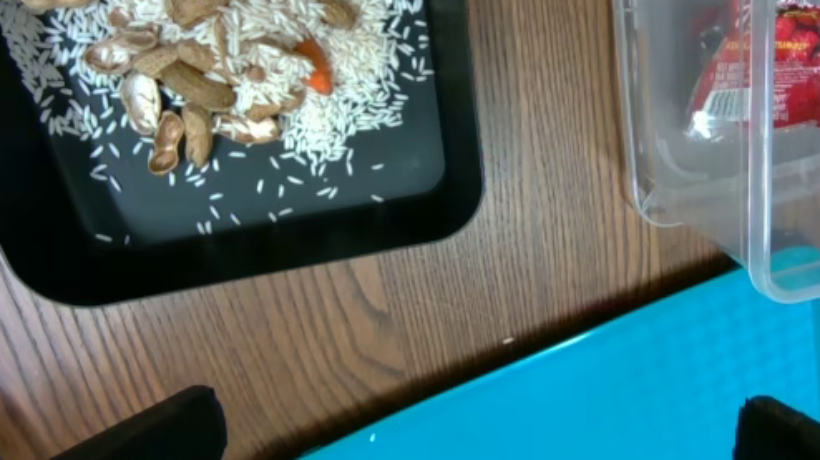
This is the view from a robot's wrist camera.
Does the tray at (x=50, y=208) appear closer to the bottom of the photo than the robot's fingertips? no
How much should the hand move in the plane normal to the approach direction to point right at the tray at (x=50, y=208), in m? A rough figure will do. left 0.18 metres / down 0.02 metres
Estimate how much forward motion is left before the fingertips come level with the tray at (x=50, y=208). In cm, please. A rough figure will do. about 13 centimetres
